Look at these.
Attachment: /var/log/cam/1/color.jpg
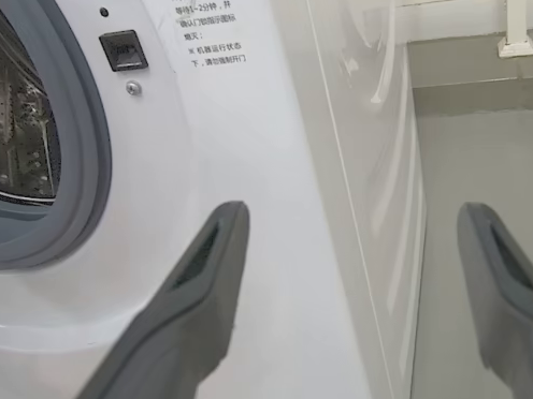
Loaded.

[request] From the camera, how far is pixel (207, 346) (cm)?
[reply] 8.8 centimetres
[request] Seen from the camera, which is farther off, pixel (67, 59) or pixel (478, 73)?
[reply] Pixel (478, 73)
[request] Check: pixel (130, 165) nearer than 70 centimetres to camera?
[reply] Yes
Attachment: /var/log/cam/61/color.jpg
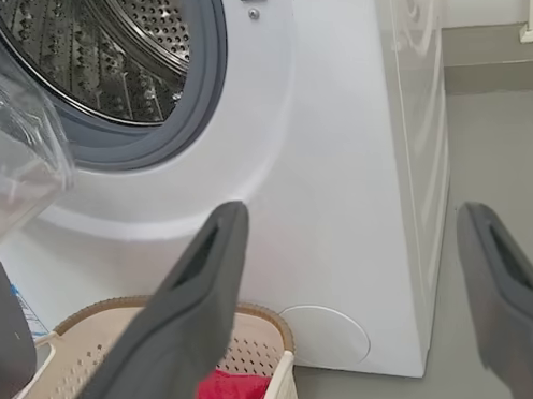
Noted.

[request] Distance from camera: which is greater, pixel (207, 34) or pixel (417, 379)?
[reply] Pixel (417, 379)
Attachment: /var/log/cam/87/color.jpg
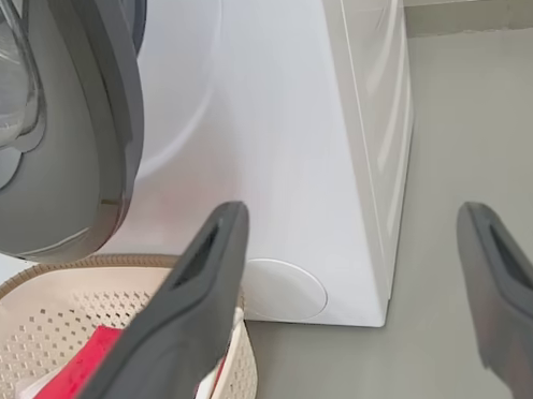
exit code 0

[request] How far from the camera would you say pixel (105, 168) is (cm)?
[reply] 35.2 centimetres
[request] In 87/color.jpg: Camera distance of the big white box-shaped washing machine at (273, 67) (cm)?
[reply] 40.4 centimetres
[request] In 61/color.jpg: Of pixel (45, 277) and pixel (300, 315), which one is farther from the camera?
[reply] Pixel (45, 277)
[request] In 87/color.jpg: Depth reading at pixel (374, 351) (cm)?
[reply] 60.2 centimetres
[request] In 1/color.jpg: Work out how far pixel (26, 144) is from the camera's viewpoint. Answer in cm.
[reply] 73.7 centimetres
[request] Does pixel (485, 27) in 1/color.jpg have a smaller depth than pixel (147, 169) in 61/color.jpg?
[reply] No
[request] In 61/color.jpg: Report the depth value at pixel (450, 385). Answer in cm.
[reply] 61.7 centimetres
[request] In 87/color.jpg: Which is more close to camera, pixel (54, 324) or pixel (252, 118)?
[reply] Pixel (252, 118)
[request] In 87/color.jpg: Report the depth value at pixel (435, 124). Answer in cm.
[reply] 91.2 centimetres
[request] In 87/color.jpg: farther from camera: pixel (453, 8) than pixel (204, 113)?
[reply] Yes
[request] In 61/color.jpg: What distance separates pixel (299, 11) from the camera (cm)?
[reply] 39.6 centimetres
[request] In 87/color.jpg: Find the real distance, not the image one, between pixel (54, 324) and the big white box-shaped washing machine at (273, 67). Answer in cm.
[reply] 43.7 centimetres
